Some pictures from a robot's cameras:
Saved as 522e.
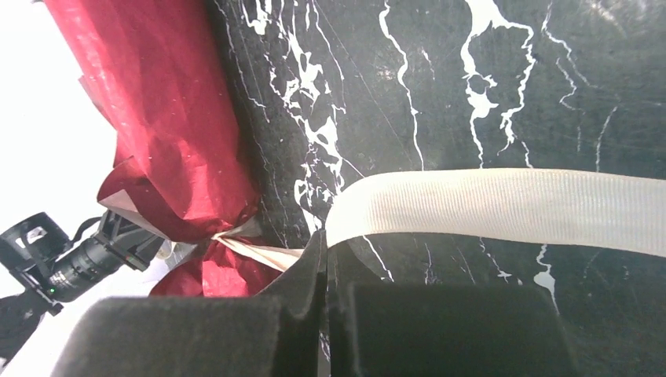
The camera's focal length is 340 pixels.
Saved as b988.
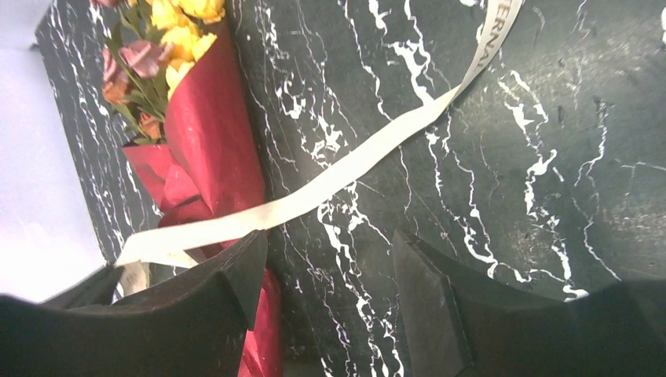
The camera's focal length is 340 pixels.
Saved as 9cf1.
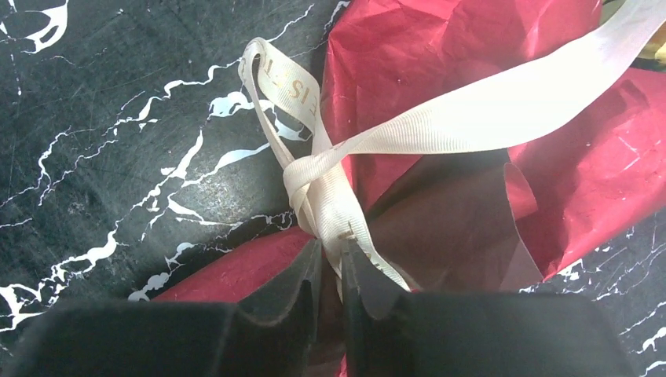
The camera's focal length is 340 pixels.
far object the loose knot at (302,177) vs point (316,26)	Point (316,26).
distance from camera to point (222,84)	18.0 centimetres.
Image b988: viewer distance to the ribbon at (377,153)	30.9 centimetres.
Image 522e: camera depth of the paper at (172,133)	23.1 centimetres.
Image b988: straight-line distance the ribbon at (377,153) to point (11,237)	76.3 centimetres.
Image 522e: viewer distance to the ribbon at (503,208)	11.9 centimetres.
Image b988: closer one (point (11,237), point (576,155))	Point (576,155).
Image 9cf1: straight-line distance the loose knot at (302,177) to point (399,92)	5.8 centimetres.
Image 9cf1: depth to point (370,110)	15.0 centimetres.
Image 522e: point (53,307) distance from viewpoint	43.8 centimetres.
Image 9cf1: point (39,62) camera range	16.4 centimetres.
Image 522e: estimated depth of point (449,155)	13.9 centimetres.
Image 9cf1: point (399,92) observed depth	14.9 centimetres.
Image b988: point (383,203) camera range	31.4 centimetres.
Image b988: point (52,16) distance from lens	62.3 centimetres.
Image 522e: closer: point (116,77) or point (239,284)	Point (116,77).
